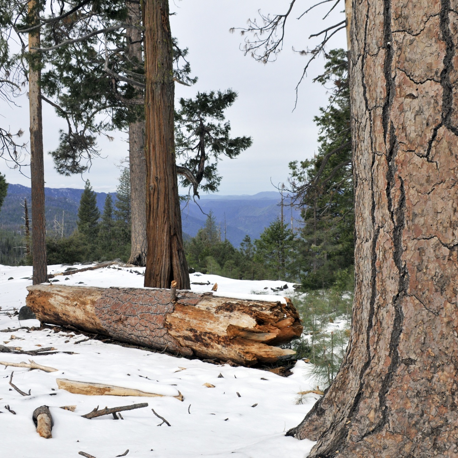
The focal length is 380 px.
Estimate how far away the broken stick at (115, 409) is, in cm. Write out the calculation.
Endpoints: (81, 416), (148, 404)
True span: about 36.8 cm
Span in the image = sqrt((148 - 81)^2 + (416 - 404)^2) = 68 px
Depth = focal length * true span / span in the image = 380 * 36.8 / 68 = 205.6 cm
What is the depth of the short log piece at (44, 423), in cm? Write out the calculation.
Endpoints: (39, 406), (49, 438)
True span: about 16.1 cm
Span in the image = sqrt((49 - 39)^2 + (438 - 406)^2) = 34 px
Depth = focal length * true span / span in the image = 380 * 16.1 / 34 = 179.9 cm
